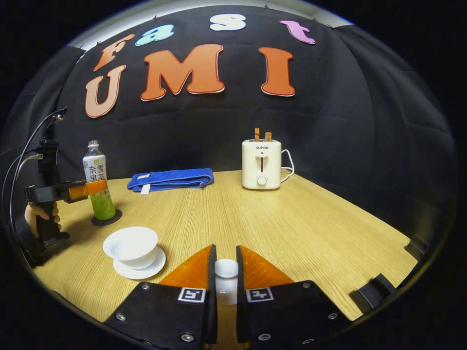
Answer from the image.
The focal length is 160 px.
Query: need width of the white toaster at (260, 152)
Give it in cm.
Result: 12.0
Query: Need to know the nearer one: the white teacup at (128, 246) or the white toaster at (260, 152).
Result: white teacup
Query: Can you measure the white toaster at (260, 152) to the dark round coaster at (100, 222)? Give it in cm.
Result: 49.5
